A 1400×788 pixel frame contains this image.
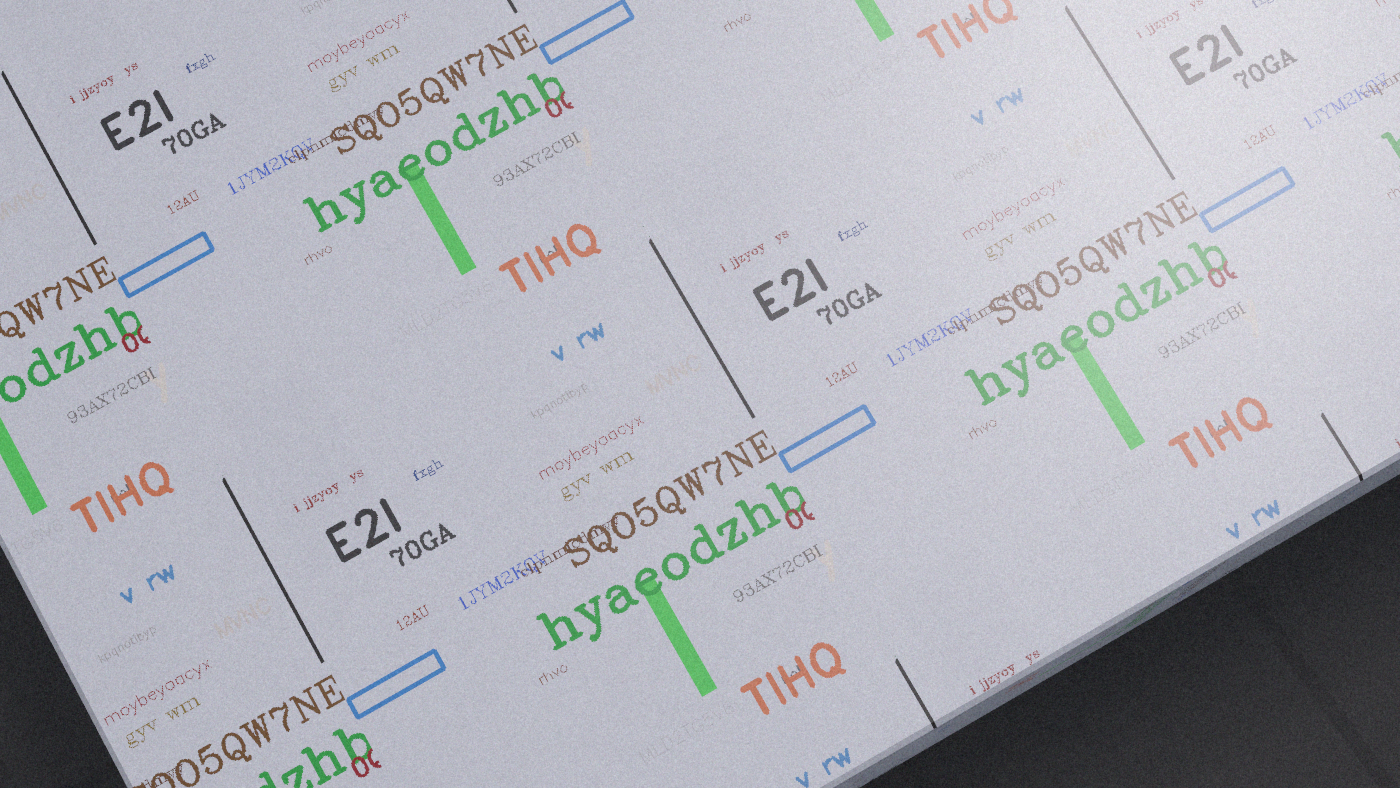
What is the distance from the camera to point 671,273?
0.369m

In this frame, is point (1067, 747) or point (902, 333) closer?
point (902, 333)

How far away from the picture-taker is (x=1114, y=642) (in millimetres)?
416

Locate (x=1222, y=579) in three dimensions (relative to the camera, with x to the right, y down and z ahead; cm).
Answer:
(7.9, 2.8, 41.8)

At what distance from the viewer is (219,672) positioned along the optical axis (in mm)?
361

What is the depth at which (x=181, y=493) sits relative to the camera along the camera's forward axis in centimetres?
36.5

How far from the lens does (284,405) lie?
0.367 m

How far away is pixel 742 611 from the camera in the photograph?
360 mm

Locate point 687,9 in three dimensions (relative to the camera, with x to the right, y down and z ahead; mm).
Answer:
(-2, -52, 376)

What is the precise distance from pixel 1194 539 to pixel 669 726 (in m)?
0.072

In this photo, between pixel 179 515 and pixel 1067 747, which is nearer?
pixel 179 515

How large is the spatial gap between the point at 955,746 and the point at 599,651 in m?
0.077

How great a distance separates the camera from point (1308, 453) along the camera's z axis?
36.2cm

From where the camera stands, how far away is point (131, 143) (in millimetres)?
375

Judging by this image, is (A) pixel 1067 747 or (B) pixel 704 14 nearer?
(B) pixel 704 14

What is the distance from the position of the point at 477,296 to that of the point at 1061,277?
7.8cm

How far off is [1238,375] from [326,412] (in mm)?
120

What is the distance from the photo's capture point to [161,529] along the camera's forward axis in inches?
14.35

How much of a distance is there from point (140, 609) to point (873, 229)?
0.109 m

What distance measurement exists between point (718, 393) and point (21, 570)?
3.72 inches

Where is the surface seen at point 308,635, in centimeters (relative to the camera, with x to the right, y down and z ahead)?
(-5.1, 3.1, 36.1)
